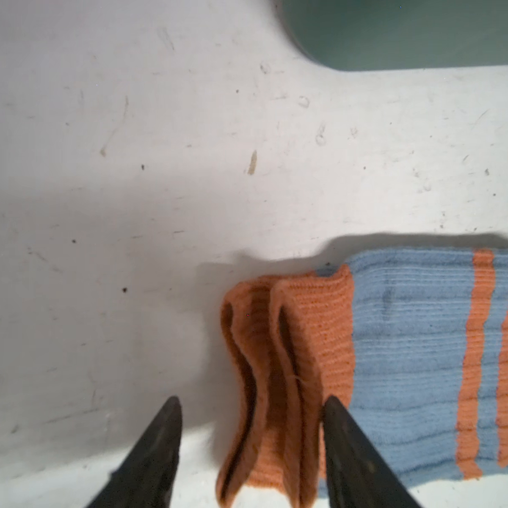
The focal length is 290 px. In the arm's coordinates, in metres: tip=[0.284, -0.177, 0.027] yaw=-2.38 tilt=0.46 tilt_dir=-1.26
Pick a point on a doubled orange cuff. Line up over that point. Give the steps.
Doubled orange cuff: at (285, 352)
Where the gripper would land: (246, 409)
Error right in the picture ~ 0.012 m
Error up in the picture ~ 0.019 m
Picture right, in the arm's axes = (cos(yaw), sin(yaw)) = (cos(-2.38), sin(-2.38)) = (-0.724, -0.690)
Picture up, in the arm's axes = (-sin(yaw), cos(yaw)) = (0.690, -0.724)
Move = error right * picture right + error up * picture up = 0.012 * (-0.724, -0.690) + 0.019 * (0.690, -0.724) = (0.004, -0.022) m
Target = tip + move = (0.284, -0.177) + (0.004, -0.022) = (0.288, -0.199) m
Distance to move = sqrt(0.004**2 + (-0.022)**2) = 0.022 m
Lined up already (within 0.02 m)? 0.022 >= 0.02, so no
